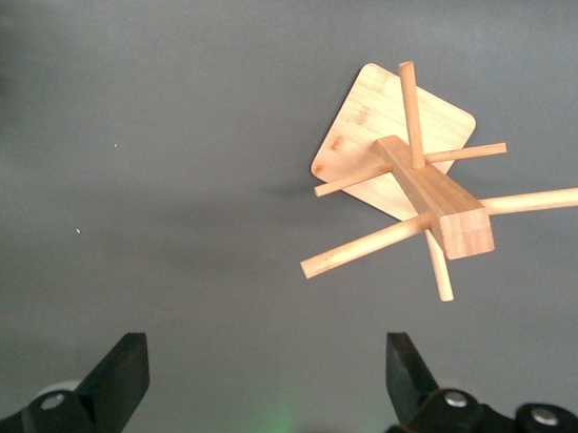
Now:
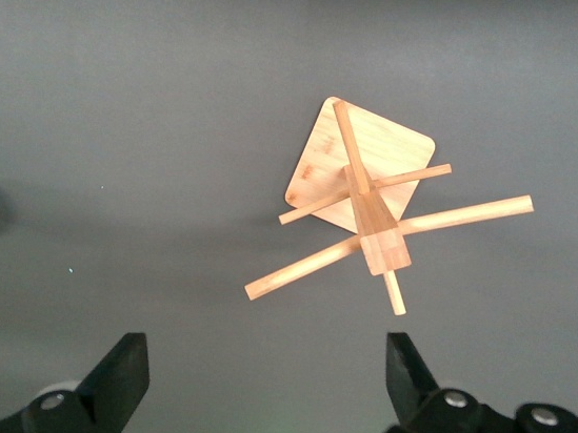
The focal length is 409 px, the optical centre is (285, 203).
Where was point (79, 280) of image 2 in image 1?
[86, 241]
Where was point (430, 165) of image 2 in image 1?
[471, 144]
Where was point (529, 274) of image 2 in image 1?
[556, 265]
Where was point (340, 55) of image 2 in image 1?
[383, 18]
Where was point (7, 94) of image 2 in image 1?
[16, 37]
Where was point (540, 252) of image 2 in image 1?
[571, 243]
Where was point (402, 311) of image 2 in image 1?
[450, 298]
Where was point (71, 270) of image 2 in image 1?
[77, 231]
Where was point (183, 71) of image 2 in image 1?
[210, 25]
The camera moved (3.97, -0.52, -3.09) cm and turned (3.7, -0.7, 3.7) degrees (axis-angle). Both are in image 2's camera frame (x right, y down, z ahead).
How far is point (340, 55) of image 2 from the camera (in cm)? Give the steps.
Match in image 1: (383, 18)
Lens distortion: small
With the camera's turn undone = (383, 18) rotated by (-3.7, 0.7, -3.7) degrees = (375, 43)
Parallax in x = 375 − 340 = 35 px
Pixels from centre = 375 − 285 = 90 px
Depth = (focal length × move right − pixels from centre × move ahead) / parallax = (409 × 3.97 − 90 × (-3.09)) / 35 = (1623.73 − (-278.1)) / 35 = 1901.83 / 35 = 54.3 cm
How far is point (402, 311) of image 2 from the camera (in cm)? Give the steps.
Match in image 1: (450, 298)
Lens distortion: small
With the camera's turn undone = (450, 298) rotated by (-3.7, 0.7, -3.7) degrees = (465, 316)
Parallax in x = 465 − 402 = 63 px
Pixels from centre = 465 − 285 = 180 px
Depth = (focal length × move right − pixels from centre × move ahead) / parallax = (409 × 3.97 − 180 × (-3.09)) / 63 = (1623.73 − (-556.2)) / 63 = 2179.93 / 63 = 34.6 cm
